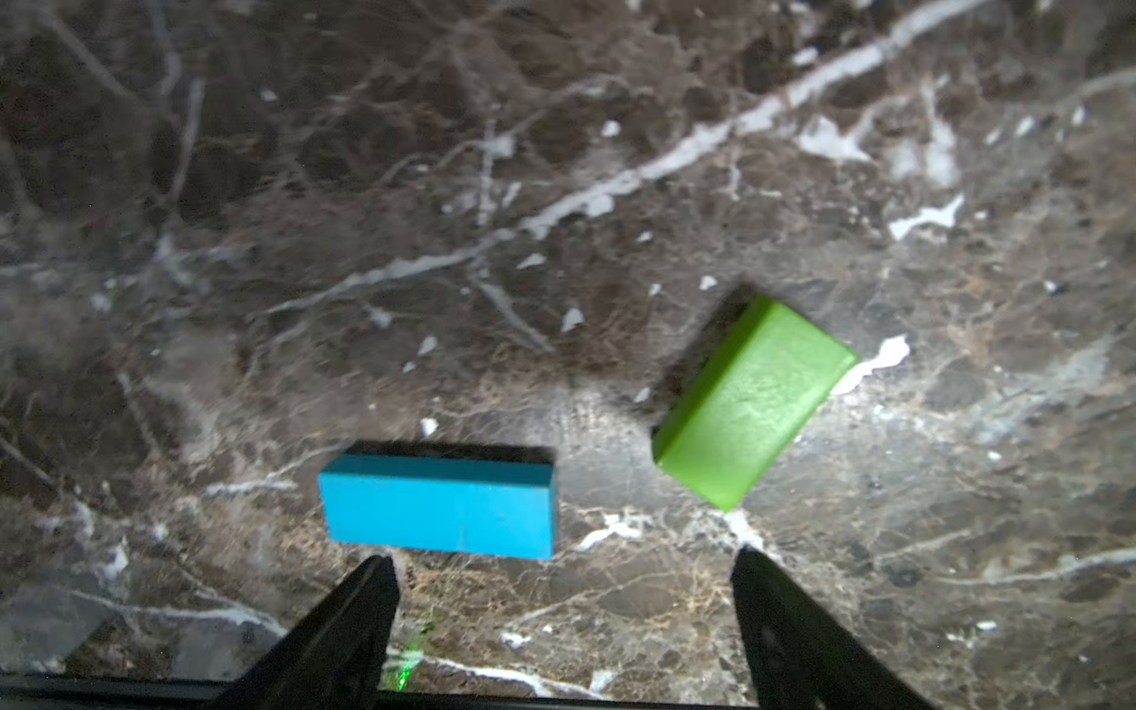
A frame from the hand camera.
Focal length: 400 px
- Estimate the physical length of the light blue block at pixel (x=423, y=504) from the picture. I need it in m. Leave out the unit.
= 0.090
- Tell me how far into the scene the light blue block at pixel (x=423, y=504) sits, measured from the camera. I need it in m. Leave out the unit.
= 0.146
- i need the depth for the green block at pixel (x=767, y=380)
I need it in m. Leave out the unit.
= 0.116
